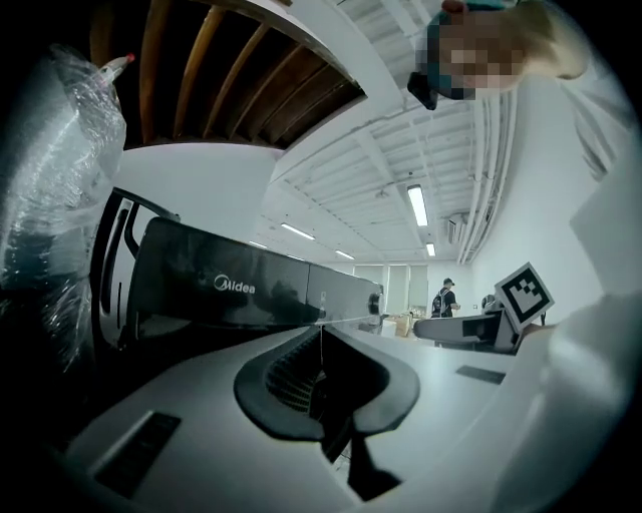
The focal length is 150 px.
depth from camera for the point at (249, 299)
6.3 inches
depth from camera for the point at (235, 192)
56.1 inches
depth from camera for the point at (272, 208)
140.3 inches
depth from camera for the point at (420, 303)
185.8 inches
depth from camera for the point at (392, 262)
216.3 inches
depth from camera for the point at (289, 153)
66.6 inches
